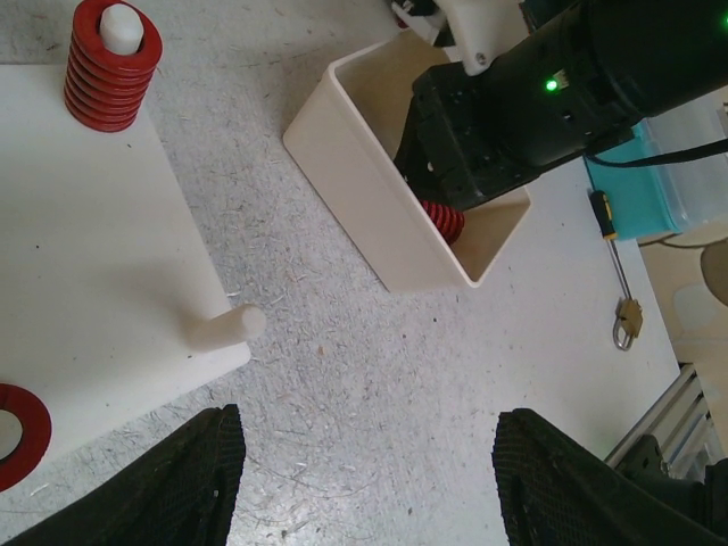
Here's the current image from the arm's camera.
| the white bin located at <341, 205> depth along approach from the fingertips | 0.202 metres. |
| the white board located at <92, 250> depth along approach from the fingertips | 0.103 metres. |
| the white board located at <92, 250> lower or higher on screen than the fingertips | Higher. |
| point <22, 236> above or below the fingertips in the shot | Above. |
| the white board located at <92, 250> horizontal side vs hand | Left. |
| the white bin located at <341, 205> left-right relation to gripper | Left. |
